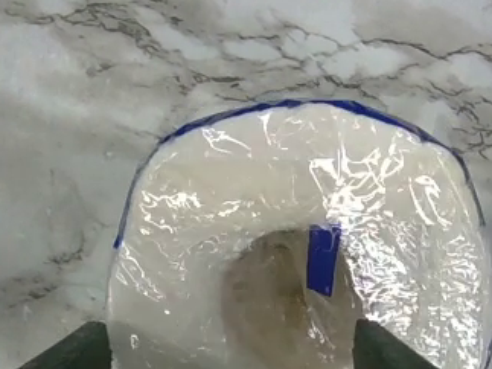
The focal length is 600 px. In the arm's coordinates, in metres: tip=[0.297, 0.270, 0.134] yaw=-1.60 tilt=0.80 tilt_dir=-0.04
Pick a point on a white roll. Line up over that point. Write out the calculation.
White roll: pixel (287, 221)
Where the gripper would land: (231, 330)
Error right in the image ≈ 0.014 m
Error up in the image ≈ 0.028 m
Image right, in the arm's axes = (cos(yaw), sin(yaw)) = (cos(-1.60), sin(-1.60)) = (-0.029, -1.000)
Image up, in the arm's axes = (-sin(yaw), cos(yaw)) = (1.000, -0.029)
Move = error right × image right + error up × image up = 0.014 × (-0.029, -1.000) + 0.028 × (1.000, -0.029) = (0.028, -0.015) m
New position = tip + move = (0.297, 0.270) + (0.028, -0.015) = (0.325, 0.255) m
Distance to move = √(0.028² + (-0.015)²) = 0.032 m
Lined up before the move (within 0.02 m)? 0.032 ≥ 0.02, so no
